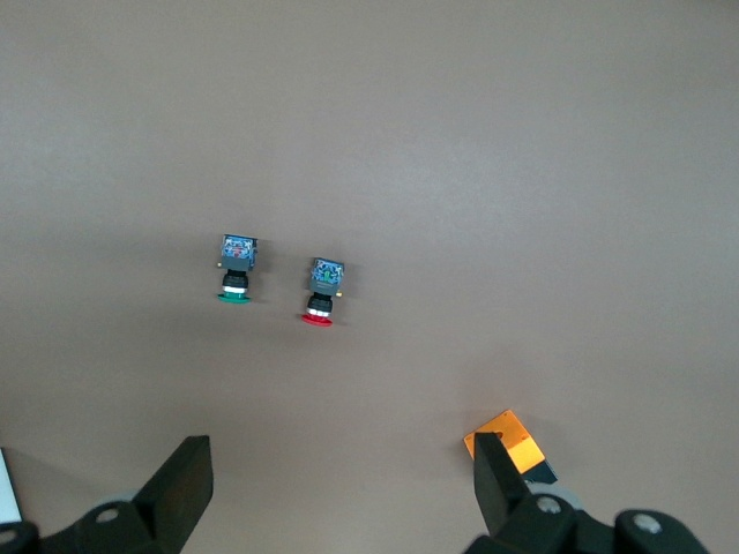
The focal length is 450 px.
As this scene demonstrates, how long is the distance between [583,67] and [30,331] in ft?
2.428

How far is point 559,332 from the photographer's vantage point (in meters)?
0.562

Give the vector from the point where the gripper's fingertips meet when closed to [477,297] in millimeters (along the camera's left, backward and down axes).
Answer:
(-141, -390, -37)

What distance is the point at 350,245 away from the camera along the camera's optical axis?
54.2cm

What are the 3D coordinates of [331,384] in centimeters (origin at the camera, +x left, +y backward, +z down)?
(5.0, -56.5, 13.4)

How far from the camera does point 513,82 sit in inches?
20.42

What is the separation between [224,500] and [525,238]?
51.4 cm

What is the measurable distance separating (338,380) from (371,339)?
2.61 inches

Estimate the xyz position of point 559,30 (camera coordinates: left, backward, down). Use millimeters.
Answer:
(-217, -511, -287)

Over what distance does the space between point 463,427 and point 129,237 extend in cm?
47.8

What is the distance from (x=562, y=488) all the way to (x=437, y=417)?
20.1cm

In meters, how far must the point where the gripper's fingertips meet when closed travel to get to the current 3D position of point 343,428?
0.432

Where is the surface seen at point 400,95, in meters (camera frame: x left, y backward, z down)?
(-0.033, -0.518, -0.214)

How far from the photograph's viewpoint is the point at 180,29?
1.653ft

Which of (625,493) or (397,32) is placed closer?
(397,32)

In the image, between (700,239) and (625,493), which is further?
(625,493)

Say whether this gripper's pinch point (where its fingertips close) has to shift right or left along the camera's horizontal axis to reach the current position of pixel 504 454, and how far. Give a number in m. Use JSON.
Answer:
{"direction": "right", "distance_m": 0.050}

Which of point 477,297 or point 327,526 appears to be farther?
point 327,526

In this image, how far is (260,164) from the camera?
52.6cm

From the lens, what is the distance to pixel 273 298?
54.8cm

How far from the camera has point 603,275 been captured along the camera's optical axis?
1.812 feet

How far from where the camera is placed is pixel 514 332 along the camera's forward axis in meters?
0.560

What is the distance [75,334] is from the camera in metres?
0.549

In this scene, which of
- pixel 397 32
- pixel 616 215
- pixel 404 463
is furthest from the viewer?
pixel 404 463

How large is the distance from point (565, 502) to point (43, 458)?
0.684 meters

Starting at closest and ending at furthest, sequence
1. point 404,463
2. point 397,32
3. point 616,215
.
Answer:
point 397,32, point 616,215, point 404,463

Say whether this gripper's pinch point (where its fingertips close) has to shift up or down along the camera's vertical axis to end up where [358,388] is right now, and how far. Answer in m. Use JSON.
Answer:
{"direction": "down", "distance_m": 0.079}
